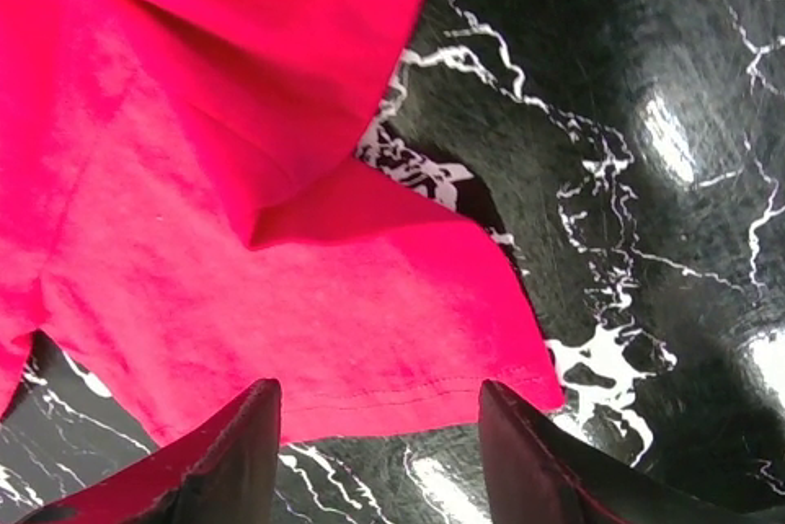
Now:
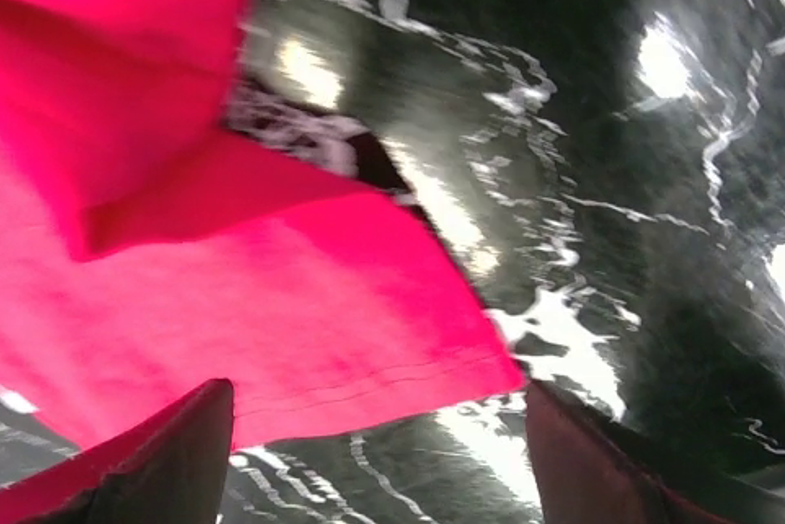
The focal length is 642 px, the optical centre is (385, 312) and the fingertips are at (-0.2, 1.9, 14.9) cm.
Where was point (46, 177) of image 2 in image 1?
[225, 180]
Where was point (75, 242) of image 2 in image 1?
[244, 235]
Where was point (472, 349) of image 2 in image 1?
[524, 368]
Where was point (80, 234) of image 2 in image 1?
[250, 229]
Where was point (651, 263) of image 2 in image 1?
[694, 313]
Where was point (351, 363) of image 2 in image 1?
[415, 370]
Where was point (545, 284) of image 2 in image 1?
[601, 322]
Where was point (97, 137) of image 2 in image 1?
[274, 154]
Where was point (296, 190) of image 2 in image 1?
[416, 217]
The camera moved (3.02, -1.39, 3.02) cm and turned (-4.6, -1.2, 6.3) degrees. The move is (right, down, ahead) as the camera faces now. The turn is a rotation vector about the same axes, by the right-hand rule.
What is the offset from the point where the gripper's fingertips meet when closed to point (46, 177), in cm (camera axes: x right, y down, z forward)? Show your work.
Match in image 1: (225, 180)
Lens distortion: small
With the camera's turn undone = (225, 180) rotated by (4.6, 1.2, -6.3) degrees = (220, 144)
Disparity in x = 220 - 46 = 174 px
Pixels from centre = 220 - 385 = -165 px
Depth = (focal length * move right - pixels from centre * move ahead) / disparity = (642 * 3.02 - (-165) * 3.02) / 174 = (1938.84 - (-498.3)) / 174 = 2437.14 / 174 = 14.0 cm
Right of the camera = (x - centre x) * depth / focal length = (46 - 385) * 14.0 / 642 = -7.4 cm
Down from the camera = (y - centre y) * depth / focal length = (177 - 312) * 14.0 / 642 = -2.9 cm
Offset = (right, down, depth) - fingertips = (-7.4, -2.9, 14.0) - (-0.2, 1.9, 14.9) = (-7.2, -4.8, -0.9) cm
Is that point where the fingertips would close? no
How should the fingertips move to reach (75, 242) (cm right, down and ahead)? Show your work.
Match in image 1: (244, 235)
Lens distortion: small
With the camera's turn undone = (244, 235) rotated by (4.6, 1.2, -6.3) degrees = (246, 198)
Disparity in x = 246 - 75 = 171 px
Pixels from centre = 246 - 385 = -139 px
Depth = (focal length * move right - pixels from centre * move ahead) / disparity = (642 * 3.02 - (-139) * 3.02) / 171 = (1938.84 - (-419.78)) / 171 = 2358.62 / 171 = 13.8 cm
Right of the camera = (x - centre x) * depth / focal length = (75 - 385) * 13.8 / 642 = -6.7 cm
Down from the camera = (y - centre y) * depth / focal length = (242 - 312) * 13.8 / 642 = -1.5 cm
Offset = (right, down, depth) - fingertips = (-6.7, -1.5, 13.8) - (-0.2, 1.9, 14.9) = (-6.5, -3.4, -1.1) cm
Is that point where the fingertips would close? no
